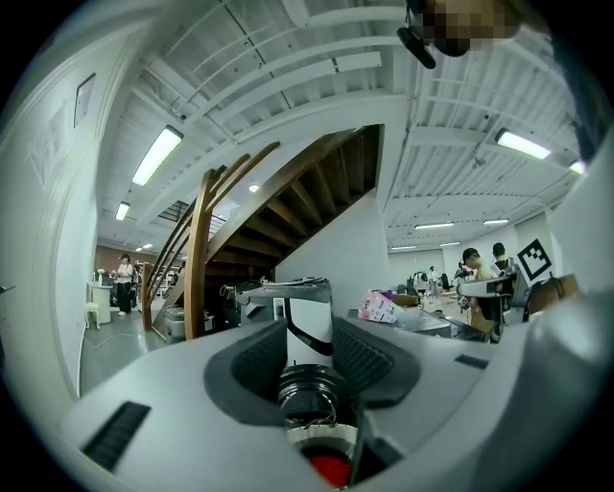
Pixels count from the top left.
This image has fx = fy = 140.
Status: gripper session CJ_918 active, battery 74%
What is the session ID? CJ_918
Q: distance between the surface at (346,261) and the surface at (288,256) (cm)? Around 94 cm.
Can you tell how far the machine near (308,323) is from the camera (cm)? Around 87 cm.
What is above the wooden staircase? A white ceiling with exposed beams is above the wooden staircase.
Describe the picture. A fisheye view from a gripper shows a white-walled workspace with a wooden staircase, bright ceiling lights, cluttered equipment and several people in the background.
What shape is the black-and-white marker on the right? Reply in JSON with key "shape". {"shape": "square"}
